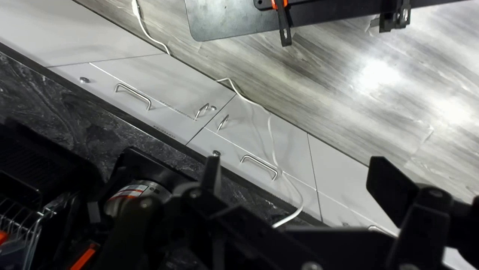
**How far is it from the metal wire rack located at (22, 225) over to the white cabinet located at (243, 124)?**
73.3 centimeters

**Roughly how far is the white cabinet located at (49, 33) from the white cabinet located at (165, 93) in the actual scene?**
43.7 centimeters

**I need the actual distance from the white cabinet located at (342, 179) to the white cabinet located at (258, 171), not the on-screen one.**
47.4 centimeters

